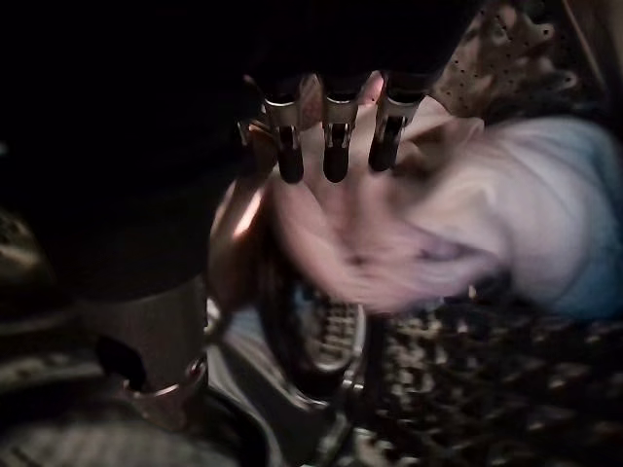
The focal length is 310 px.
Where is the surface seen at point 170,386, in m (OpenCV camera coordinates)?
(-0.035, 0.038, 0.084)

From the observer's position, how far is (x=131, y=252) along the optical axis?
6.0 cm

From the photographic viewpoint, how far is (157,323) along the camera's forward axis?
0.071m

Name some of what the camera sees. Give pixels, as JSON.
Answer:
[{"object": "white garment", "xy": [467, 224]}]

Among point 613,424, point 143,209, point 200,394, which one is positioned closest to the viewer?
point 143,209

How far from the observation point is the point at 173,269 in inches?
2.61

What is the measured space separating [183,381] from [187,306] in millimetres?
27

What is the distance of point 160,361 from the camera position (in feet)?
0.257

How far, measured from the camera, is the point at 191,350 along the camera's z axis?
8.2cm

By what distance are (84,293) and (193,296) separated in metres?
0.022

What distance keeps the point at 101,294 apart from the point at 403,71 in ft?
0.286

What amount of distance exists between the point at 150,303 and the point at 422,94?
0.354 ft

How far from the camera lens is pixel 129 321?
68 millimetres

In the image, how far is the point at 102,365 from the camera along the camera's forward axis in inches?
3.11

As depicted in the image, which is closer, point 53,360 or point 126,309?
point 126,309

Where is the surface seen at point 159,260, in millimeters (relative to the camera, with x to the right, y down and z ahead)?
(-28, 3, 63)

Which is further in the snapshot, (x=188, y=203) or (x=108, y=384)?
(x=108, y=384)

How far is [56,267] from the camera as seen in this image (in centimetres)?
6.0
